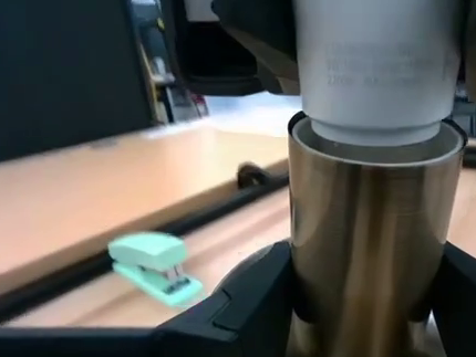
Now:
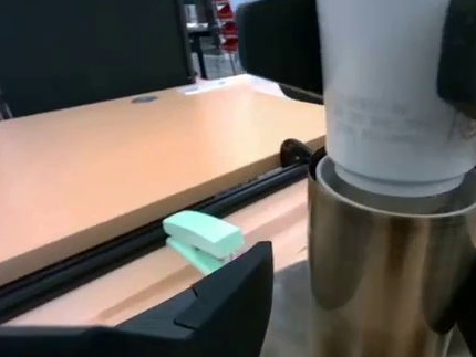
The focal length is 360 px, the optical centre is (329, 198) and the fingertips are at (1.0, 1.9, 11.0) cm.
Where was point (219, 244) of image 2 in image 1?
[161, 257]
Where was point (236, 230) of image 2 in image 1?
[179, 243]
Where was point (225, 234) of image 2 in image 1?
[166, 247]
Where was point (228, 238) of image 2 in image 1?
[170, 250]
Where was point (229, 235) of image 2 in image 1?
[171, 248]
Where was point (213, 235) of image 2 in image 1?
[156, 250]
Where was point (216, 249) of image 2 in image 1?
[158, 262]
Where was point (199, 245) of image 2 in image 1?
[146, 263]
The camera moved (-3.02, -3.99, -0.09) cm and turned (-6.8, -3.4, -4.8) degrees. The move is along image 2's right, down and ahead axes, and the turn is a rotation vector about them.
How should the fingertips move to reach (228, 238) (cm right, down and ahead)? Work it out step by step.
Match in image 1: (170, 250)
Lens distortion: small
With the camera's turn undone = (170, 250) rotated by (6.8, 3.4, 4.8) degrees = (194, 194)
Shift in y = 194 - 238 = -44 px
Pixels from centre = 194 - 198 = -4 px
Depth = (focal length * move down - pixels from centre * move ahead) / shift = (360 * (-3.99) - (-4) * (-0.09)) / (-44) = (-1436.4 - 0.36) / (-44) = -1436.76 / (-44) = 32.7 cm
Right of the camera = (x - centre x) * depth / focal length = (228 - 329) * 32.7 / 360 = -9.2 cm
Down from the camera = (y - centre y) * depth / focal length = (238 - 198) * 32.7 / 360 = 3.6 cm
Offset = (right, down, depth) - fingertips = (-9.2, 3.6, 32.7) - (1.0, 1.9, 11.0) = (-10.2, 1.7, 21.7) cm
Between the fingers? no
